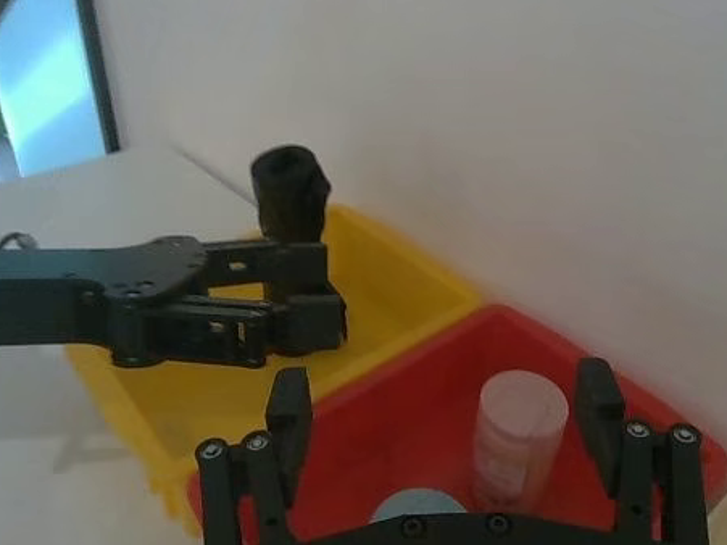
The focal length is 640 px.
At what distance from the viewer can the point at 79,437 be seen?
43.4 centimetres

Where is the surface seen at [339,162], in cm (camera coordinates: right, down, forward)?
(-2.1, -9.8, 56.1)

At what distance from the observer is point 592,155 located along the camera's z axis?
37.0 centimetres

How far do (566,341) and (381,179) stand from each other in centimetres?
20.5

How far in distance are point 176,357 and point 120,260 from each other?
0.184ft

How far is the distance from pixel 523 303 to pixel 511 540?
36.0 cm

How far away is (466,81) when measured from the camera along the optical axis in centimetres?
42.1

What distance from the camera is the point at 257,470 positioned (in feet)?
0.48

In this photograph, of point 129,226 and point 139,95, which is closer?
point 129,226

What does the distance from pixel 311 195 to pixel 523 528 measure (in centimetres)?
31.6

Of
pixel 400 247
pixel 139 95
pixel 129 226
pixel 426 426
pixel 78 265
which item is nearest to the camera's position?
pixel 78 265

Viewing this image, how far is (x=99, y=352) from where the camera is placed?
399 millimetres

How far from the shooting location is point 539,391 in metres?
0.36

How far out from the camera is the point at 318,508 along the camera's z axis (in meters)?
0.39

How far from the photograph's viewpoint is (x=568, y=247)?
0.41 meters

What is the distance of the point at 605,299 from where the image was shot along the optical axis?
403 millimetres

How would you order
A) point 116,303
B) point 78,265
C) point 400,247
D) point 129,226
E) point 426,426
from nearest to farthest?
point 116,303 → point 78,265 → point 426,426 → point 400,247 → point 129,226

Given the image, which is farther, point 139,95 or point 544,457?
point 139,95

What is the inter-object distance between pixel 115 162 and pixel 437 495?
0.59 metres

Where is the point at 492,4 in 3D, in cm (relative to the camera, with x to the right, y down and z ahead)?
(8.0, -16.7, 38.1)

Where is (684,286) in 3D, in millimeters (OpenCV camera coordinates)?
(188, 8, 357)

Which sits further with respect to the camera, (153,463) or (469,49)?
(469,49)

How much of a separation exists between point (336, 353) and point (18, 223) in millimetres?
359
